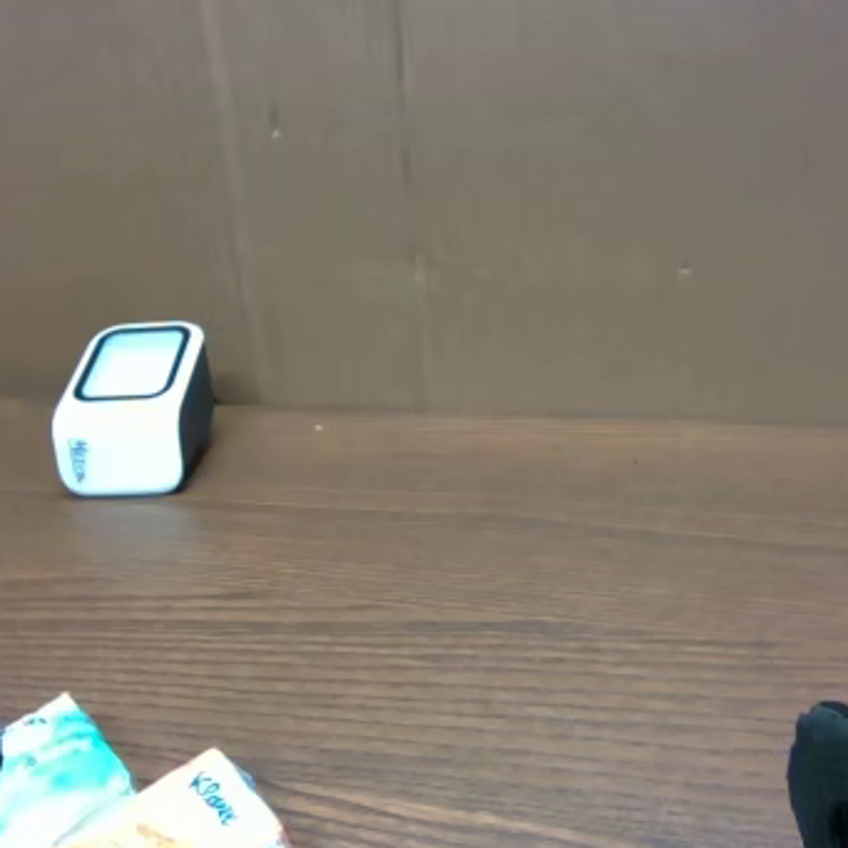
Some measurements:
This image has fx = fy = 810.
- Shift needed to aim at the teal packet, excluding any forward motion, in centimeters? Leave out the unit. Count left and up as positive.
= [+12.6, -16.1]
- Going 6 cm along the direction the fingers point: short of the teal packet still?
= Yep.
